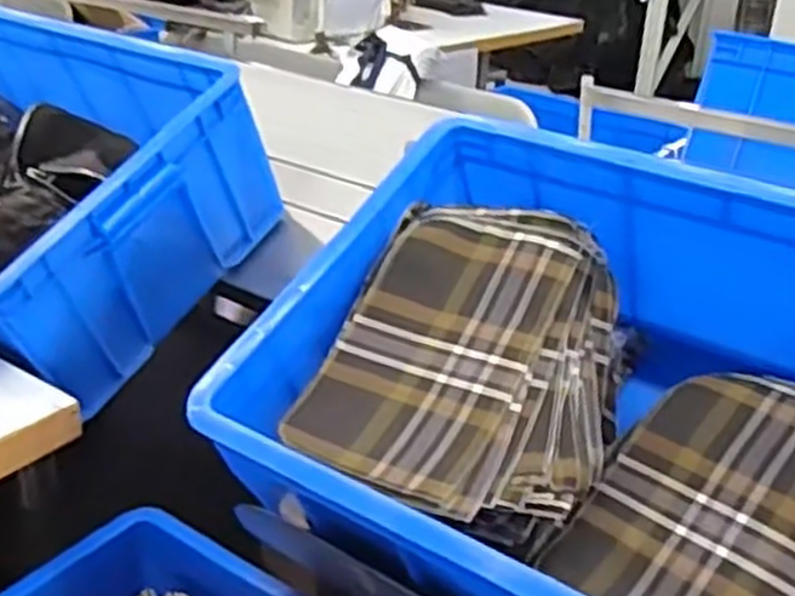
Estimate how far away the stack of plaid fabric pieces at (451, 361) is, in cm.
71.5
